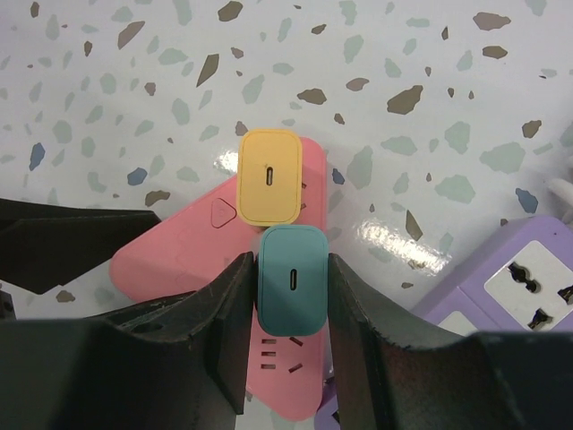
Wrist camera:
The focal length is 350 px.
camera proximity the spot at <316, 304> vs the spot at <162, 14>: the spot at <316, 304>
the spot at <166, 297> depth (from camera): 0.17 m
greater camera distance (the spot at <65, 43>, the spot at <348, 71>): the spot at <65, 43>
